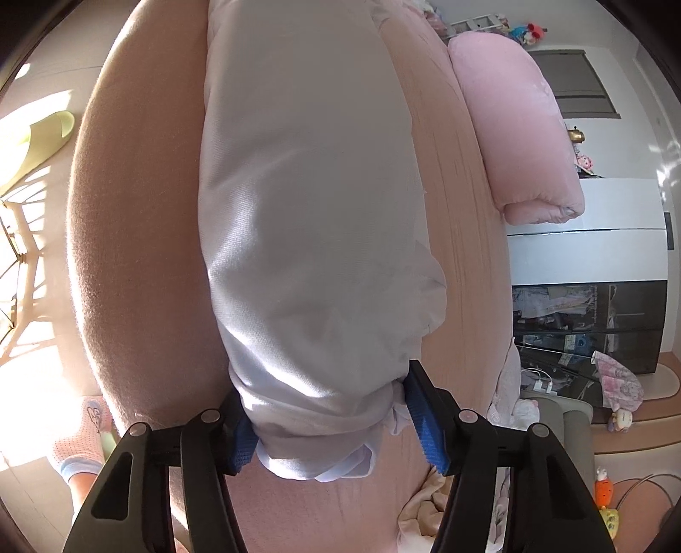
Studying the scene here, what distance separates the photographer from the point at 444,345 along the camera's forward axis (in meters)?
0.286

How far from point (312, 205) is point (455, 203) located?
1.157 ft

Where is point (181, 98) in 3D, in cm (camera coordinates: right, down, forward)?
(-6.6, -8.2, 7.0)

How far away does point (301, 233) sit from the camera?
71mm

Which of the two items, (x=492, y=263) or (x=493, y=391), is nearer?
(x=492, y=263)

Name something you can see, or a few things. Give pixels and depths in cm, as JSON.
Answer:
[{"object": "beige cloth", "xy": [422, 506], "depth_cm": 21.2}]

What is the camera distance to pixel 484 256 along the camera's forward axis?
508 mm

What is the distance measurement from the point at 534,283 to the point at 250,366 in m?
2.211

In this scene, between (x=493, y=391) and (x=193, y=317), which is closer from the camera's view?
(x=193, y=317)

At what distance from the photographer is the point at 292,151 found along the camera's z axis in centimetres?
6.8

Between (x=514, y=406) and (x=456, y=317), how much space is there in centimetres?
105.7

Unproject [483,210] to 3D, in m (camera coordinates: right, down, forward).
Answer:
(0.356, -0.215, 0.561)

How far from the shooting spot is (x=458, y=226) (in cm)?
35.4

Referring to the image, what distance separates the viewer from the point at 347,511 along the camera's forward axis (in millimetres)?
143

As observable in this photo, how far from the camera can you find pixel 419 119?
27.2 cm

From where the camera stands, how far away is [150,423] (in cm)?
6.6

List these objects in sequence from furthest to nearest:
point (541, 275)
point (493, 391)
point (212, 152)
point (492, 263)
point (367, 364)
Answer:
point (541, 275)
point (493, 391)
point (492, 263)
point (367, 364)
point (212, 152)

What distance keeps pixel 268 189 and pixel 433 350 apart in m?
0.239
